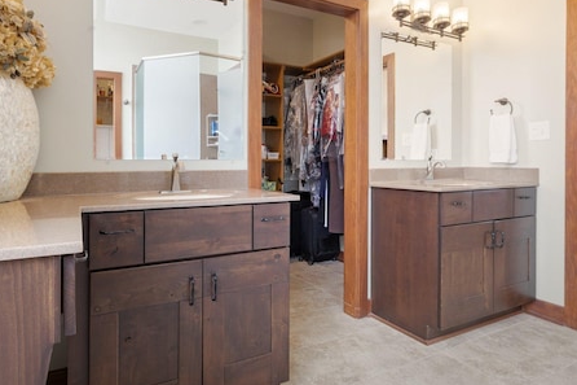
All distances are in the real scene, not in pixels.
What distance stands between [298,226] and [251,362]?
2.95m

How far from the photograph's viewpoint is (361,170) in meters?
2.76

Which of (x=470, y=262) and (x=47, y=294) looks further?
(x=470, y=262)

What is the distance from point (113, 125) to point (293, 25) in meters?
3.40

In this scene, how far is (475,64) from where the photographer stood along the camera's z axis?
3182mm

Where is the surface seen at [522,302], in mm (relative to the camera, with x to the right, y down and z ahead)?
(1571, 745, 2718)

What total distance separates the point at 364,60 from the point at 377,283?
4.90 feet

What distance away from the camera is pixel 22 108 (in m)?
1.48

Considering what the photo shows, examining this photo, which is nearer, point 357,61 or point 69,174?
point 69,174

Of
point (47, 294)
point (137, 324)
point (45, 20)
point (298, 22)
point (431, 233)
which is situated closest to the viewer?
point (47, 294)

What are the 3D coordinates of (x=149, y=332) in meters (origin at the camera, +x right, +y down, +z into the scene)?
(-0.50, 0.50, 1.42)

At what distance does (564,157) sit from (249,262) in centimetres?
221

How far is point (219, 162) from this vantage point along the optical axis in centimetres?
218

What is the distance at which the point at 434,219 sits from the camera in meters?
2.30

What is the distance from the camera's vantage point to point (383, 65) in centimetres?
291

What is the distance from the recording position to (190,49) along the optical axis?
85.4 inches

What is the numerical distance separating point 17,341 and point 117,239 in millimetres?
694

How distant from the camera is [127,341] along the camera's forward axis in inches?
54.4

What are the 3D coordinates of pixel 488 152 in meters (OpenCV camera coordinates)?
(1.48, -0.29, 3.06)

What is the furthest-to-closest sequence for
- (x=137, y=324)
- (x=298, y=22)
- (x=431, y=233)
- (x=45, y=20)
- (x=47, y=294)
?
(x=298, y=22) > (x=431, y=233) > (x=45, y=20) > (x=137, y=324) > (x=47, y=294)

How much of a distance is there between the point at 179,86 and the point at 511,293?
2420 millimetres

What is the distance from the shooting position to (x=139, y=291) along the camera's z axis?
1.40 meters

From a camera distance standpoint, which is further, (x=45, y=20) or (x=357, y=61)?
(x=357, y=61)
